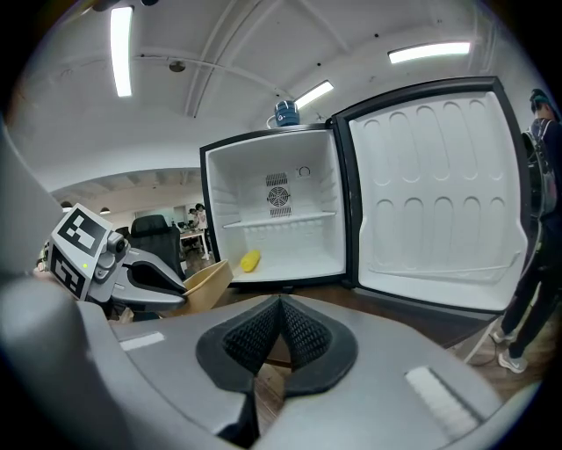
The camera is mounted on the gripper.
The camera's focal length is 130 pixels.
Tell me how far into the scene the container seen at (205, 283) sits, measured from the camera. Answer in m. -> 0.191 m
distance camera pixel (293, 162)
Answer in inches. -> 20.6 in
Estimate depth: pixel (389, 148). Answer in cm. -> 20.8 cm
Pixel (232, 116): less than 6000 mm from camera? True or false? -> True
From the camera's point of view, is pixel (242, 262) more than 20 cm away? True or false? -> True
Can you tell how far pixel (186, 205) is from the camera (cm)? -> 409.1 cm
